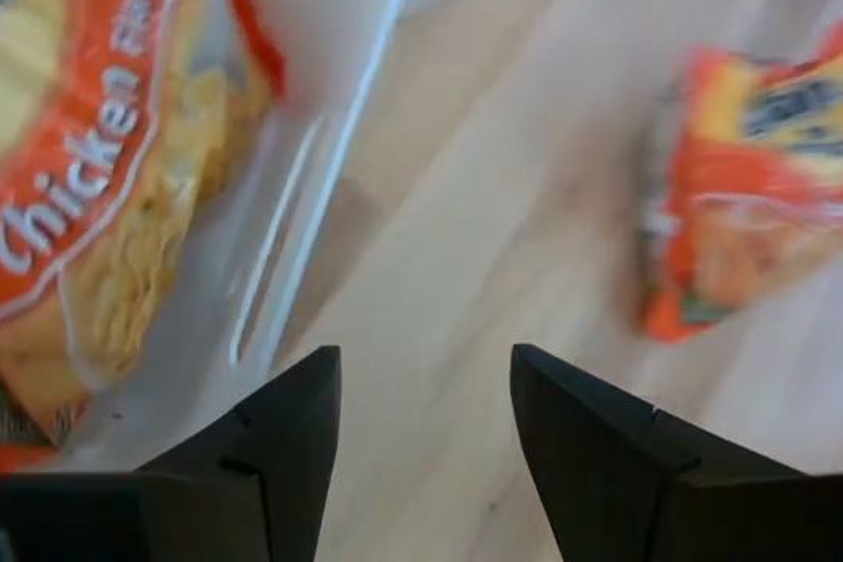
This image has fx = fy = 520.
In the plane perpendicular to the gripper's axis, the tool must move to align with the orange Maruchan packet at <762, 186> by 14.0 centimeters to the right and 2.1 centimeters up.
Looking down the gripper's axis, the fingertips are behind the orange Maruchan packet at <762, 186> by 10.3 centimeters.
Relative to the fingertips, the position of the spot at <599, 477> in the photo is lower.
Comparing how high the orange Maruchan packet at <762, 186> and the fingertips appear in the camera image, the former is higher.
